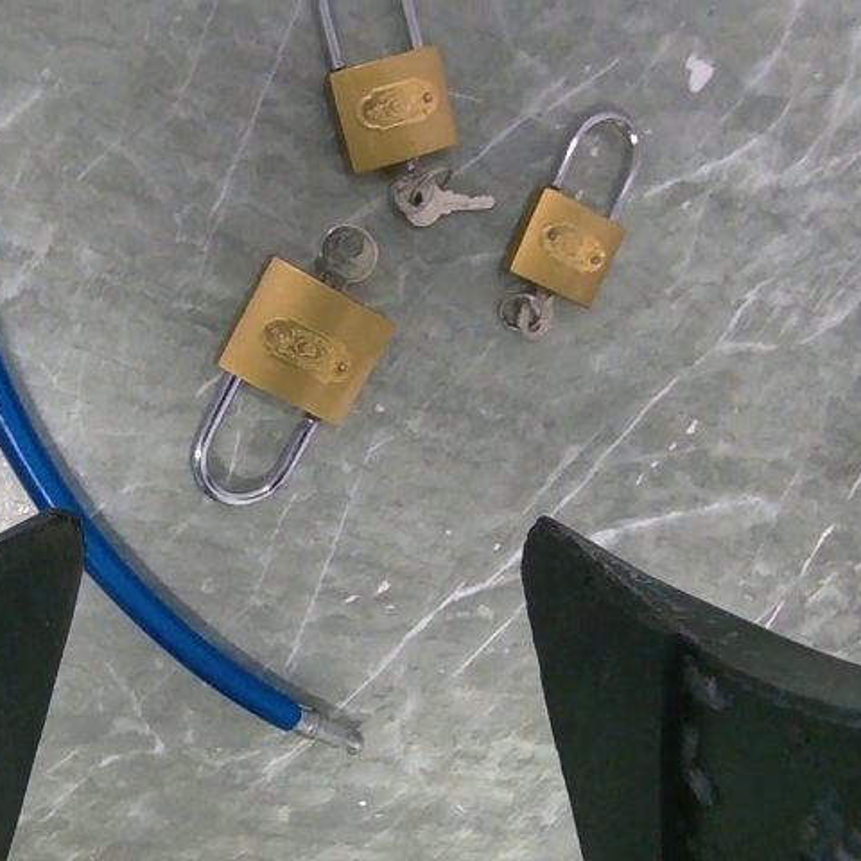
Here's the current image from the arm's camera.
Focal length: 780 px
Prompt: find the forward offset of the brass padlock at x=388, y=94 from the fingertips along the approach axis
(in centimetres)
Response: 15.2

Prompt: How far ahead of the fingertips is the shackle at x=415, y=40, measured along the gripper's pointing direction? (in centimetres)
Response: 17.4

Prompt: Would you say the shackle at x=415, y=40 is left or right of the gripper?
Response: right

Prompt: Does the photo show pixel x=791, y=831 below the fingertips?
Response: yes

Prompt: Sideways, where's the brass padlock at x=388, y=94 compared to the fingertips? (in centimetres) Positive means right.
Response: +2.2

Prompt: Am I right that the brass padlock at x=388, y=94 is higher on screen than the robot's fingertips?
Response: yes

